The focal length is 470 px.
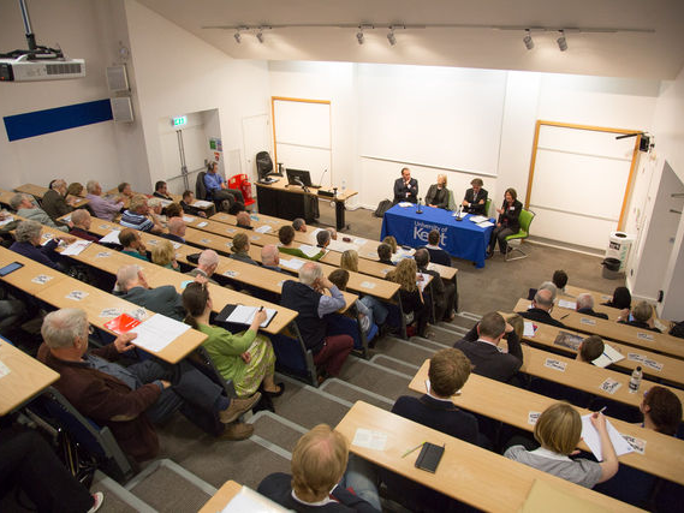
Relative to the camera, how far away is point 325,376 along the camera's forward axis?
15.6ft

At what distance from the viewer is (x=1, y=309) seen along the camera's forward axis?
14.8 feet

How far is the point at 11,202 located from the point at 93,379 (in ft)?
16.4

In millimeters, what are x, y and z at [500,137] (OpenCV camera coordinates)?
(2988, -2241, 8941)

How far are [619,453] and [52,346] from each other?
3.58 m

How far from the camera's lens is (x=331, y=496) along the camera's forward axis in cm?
225

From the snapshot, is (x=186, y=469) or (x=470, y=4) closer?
(x=186, y=469)

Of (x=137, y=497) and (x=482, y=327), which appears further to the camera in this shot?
(x=482, y=327)

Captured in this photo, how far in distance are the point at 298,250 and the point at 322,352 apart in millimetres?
1926

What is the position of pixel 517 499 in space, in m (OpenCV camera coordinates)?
(0.88, 1.22, 2.39)

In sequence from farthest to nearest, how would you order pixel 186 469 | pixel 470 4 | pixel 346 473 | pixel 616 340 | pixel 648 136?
pixel 648 136, pixel 470 4, pixel 616 340, pixel 186 469, pixel 346 473

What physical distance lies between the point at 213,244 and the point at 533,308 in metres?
4.11

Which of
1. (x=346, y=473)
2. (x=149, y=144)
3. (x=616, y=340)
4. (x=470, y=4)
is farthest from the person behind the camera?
(x=149, y=144)

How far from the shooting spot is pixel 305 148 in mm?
11268

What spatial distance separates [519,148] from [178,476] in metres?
7.87

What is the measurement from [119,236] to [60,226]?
2211 mm

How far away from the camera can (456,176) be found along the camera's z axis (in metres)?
9.65

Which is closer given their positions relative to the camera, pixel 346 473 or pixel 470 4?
pixel 346 473

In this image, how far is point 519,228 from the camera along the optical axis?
28.3 feet

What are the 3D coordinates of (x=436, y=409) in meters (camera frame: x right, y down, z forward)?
(0.58, 0.93, 2.88)

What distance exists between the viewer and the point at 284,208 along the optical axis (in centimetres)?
1016

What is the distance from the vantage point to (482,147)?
919 cm

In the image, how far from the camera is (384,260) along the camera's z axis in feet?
20.4
